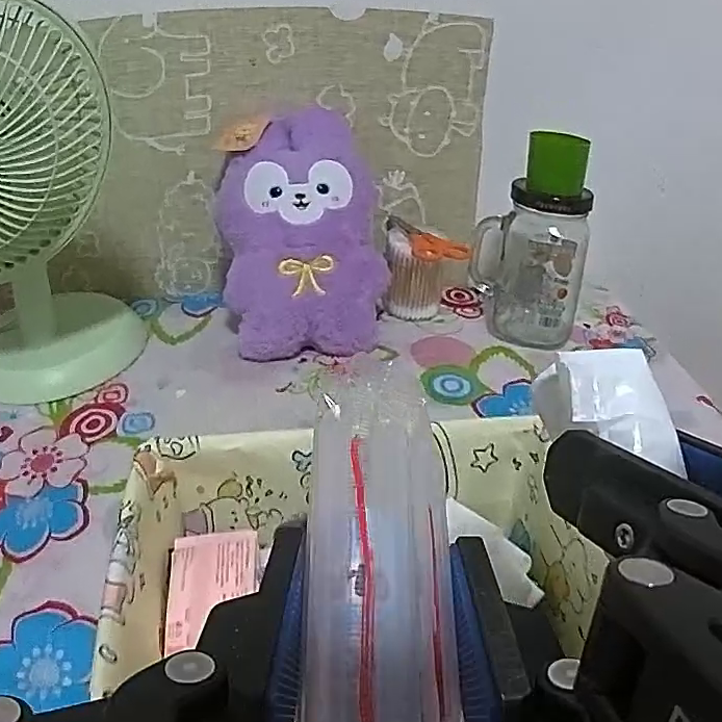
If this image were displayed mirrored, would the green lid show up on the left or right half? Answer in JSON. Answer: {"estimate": "left"}
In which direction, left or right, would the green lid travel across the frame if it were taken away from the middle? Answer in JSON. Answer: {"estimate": "right"}
